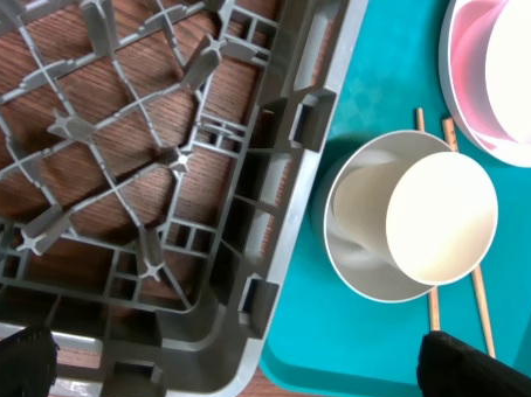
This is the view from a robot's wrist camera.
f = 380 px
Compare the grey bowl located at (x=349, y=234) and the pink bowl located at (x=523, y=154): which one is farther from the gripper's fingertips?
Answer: The pink bowl
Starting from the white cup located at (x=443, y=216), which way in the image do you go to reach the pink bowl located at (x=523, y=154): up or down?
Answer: Up
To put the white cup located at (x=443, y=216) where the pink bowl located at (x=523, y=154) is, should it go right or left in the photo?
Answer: Right
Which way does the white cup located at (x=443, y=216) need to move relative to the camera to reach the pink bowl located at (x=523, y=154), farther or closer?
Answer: Farther
